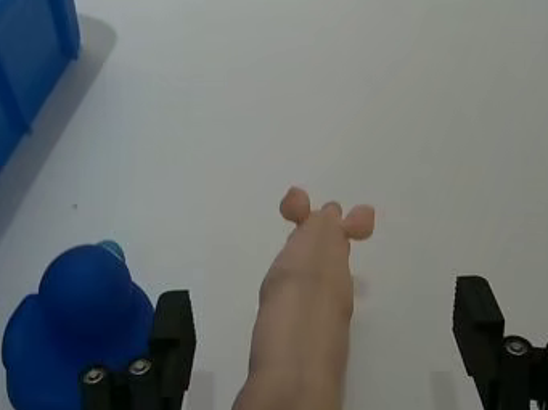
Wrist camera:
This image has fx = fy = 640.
What depth does the camera see point x=118, y=61 at? (Unit: centimetres) Answer in a sentence.
=> I'd say 29.9 centimetres.
I'd like the distance from the camera to point x=527, y=288. (Unit: centimetres) Tell me briefly.
=> Looks like 25.0 centimetres.
If you stretched a string from point x=116, y=304 straight to point x=357, y=184, how long would it be? (Unit: centimetres) Tell me briefly.
=> Around 12.2 centimetres, point to point.
Let me know the depth of the rounded deep-blue toy doll at x=79, y=346. (Unit: centimetres) Tell me briefly.
=> About 19.2 centimetres from the camera.
Depth estimate for point x=357, y=184, please. (Unit: centimetres) Tell me briefly.
=> Roughly 27.2 centimetres.
From where the camera stands, is point x=470, y=143 or point x=116, y=304 closer? Answer in a sentence.
=> Point x=116, y=304 is closer.
